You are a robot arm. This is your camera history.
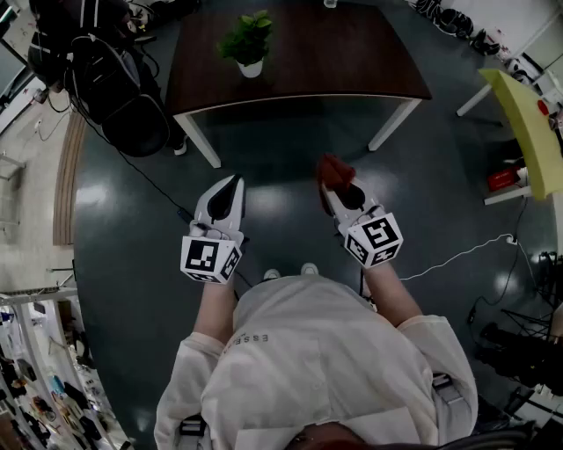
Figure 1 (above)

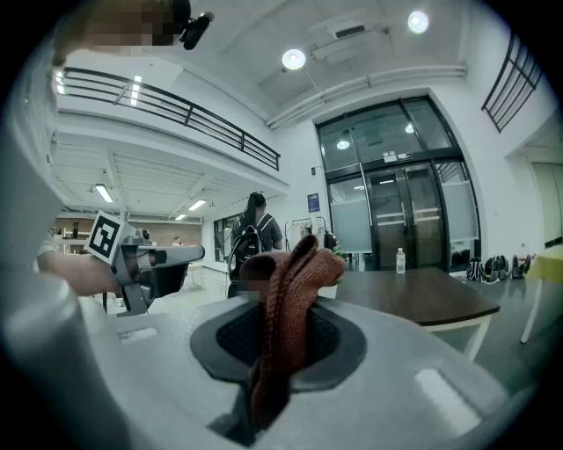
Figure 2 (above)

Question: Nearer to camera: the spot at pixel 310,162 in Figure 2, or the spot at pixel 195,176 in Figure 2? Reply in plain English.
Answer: When the spot at pixel 310,162 in Figure 2 and the spot at pixel 195,176 in Figure 2 are compared by distance to the camera, the closer is the spot at pixel 195,176 in Figure 2.

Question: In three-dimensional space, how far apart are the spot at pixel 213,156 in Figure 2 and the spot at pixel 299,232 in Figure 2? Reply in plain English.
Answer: The direct distance between the spot at pixel 213,156 in Figure 2 and the spot at pixel 299,232 in Figure 2 works out to 2.21 metres.

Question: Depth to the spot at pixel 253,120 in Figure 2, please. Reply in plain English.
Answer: In camera coordinates, the spot at pixel 253,120 in Figure 2 has a depth of 3.17 metres.

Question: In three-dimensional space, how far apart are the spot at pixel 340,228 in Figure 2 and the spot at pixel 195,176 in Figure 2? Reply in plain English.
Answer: Between the spot at pixel 340,228 in Figure 2 and the spot at pixel 195,176 in Figure 2, the distance is 3.61 metres.

